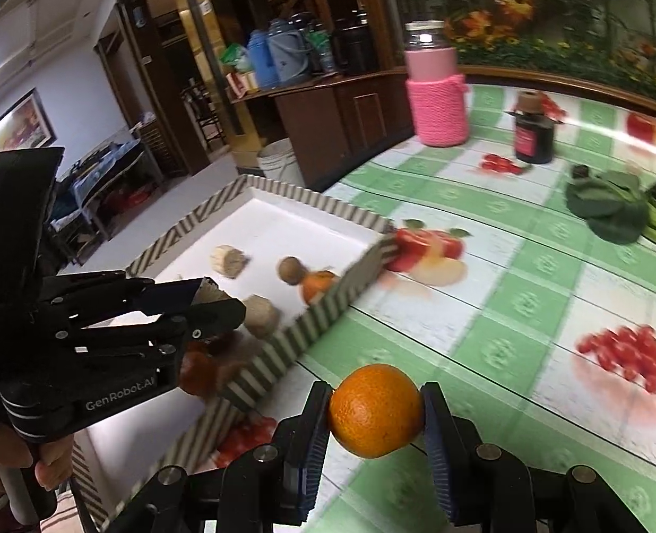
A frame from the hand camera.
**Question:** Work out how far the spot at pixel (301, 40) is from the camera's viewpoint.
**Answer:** ~1.266 metres

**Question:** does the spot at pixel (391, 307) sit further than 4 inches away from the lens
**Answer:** yes

